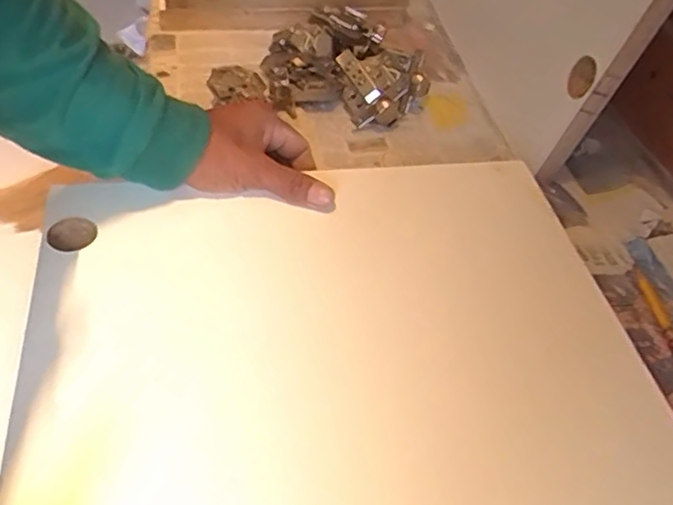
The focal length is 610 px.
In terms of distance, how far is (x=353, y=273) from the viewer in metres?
0.47

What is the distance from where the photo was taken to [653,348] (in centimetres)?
44.0

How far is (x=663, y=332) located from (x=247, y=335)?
0.30 m

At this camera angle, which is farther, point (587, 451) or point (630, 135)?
point (630, 135)

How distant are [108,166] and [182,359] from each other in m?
0.14

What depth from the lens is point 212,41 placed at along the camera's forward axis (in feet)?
2.31

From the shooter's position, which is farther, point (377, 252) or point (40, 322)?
point (377, 252)

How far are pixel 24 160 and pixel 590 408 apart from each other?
1.53 meters

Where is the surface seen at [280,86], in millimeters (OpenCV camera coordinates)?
(-56, -164, 605)

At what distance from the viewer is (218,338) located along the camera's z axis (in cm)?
42.1

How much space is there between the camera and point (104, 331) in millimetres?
393

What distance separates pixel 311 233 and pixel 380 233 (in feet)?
0.18

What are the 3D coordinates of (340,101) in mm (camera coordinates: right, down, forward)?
(4, -154, 625)

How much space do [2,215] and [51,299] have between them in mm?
1321

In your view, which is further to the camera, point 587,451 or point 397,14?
point 397,14

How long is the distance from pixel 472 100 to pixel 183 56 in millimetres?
317

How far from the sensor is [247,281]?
17.79 inches

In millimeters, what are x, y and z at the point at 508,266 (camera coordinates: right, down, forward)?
(132, 10, 473)

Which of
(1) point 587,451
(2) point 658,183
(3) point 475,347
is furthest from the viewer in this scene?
(2) point 658,183

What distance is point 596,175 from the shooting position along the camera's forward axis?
0.57 metres

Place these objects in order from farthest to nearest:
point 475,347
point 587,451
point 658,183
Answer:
point 658,183
point 475,347
point 587,451

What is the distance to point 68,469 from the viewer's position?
1.074 feet

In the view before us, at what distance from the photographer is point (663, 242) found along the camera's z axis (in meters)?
0.53
